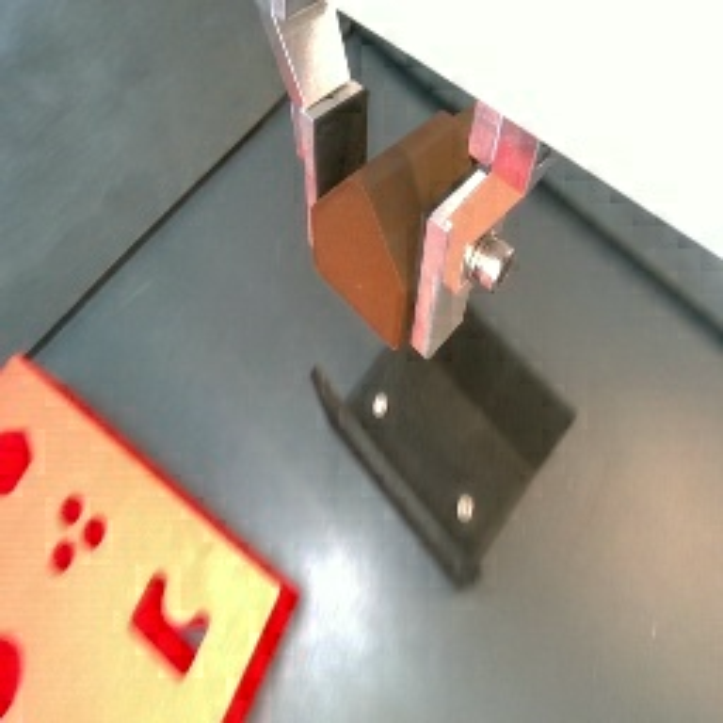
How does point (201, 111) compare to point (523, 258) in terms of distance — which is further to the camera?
point (201, 111)

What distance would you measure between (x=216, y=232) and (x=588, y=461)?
319 mm

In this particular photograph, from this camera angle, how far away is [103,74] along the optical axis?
13.57 inches

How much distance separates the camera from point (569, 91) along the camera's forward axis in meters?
0.07

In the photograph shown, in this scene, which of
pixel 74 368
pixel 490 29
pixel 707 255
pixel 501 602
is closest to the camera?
pixel 490 29

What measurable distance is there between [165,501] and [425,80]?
0.34 m

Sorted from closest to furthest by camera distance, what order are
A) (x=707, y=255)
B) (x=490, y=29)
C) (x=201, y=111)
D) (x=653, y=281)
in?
1. (x=490, y=29)
2. (x=707, y=255)
3. (x=653, y=281)
4. (x=201, y=111)

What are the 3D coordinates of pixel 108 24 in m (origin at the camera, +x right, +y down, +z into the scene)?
(-0.190, -0.198, 0.340)

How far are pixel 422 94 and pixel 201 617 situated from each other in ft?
1.19

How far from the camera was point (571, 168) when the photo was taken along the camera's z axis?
1.115 ft

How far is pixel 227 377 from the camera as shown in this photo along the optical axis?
339mm

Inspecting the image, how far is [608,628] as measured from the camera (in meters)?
0.26

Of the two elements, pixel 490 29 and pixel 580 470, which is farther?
pixel 580 470

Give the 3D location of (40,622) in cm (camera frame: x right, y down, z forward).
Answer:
(-17.8, 11.1, 25.0)

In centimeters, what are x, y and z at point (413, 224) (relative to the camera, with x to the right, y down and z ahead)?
(1.7, -3.0, 12.7)

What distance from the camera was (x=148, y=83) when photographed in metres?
0.36

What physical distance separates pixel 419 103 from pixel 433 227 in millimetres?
335

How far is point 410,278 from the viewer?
125mm

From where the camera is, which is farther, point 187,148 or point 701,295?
point 187,148

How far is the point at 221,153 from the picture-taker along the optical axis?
0.40m

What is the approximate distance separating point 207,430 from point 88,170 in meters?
0.19

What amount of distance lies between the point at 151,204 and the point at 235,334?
4.75 inches

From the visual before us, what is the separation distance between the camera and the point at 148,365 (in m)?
0.35
